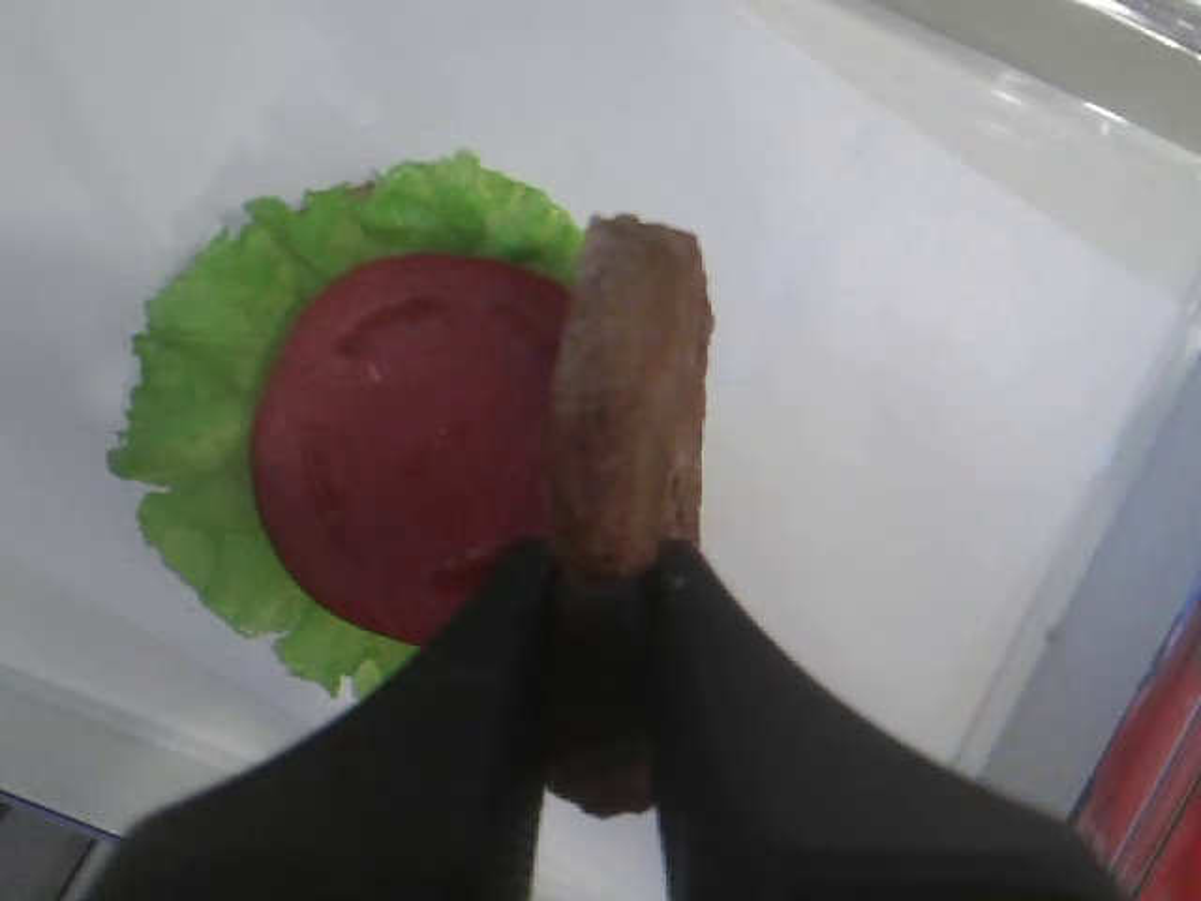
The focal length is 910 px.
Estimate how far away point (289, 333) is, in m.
0.19
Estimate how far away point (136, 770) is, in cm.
22.9
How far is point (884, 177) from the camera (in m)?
0.22
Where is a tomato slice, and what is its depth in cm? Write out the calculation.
Pixel: (402, 421)
Endpoints: (385, 632), (421, 253)
Apparent size = √((421 − 385)² + (632 − 253)²) = 381 px
Real size ≈ 8.1 cm
Depth = focal length × real size ÷ apparent size = 910 × 8.1 ÷ 381 = 19.3 cm
